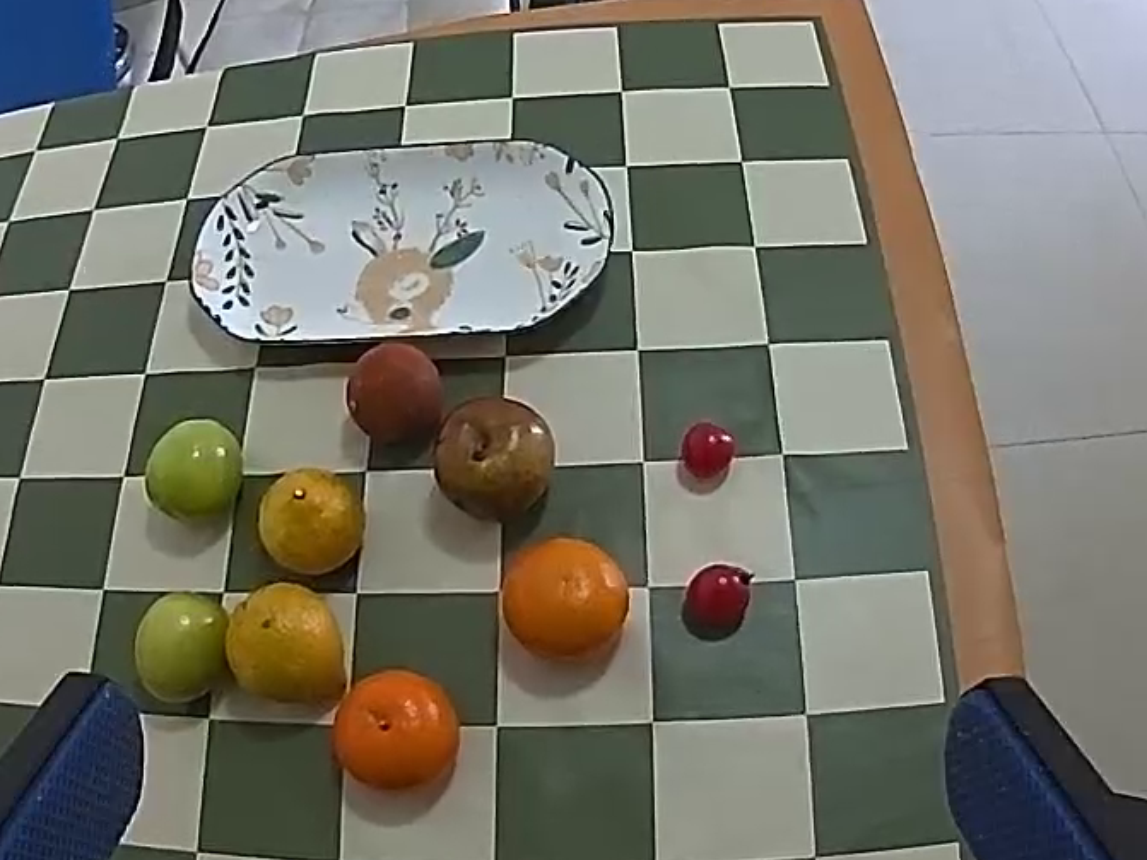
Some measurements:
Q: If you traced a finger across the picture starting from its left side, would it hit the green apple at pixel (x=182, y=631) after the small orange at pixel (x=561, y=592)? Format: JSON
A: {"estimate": "no"}
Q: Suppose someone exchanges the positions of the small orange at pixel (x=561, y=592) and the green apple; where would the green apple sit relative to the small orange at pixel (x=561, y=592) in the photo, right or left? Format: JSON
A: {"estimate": "right"}
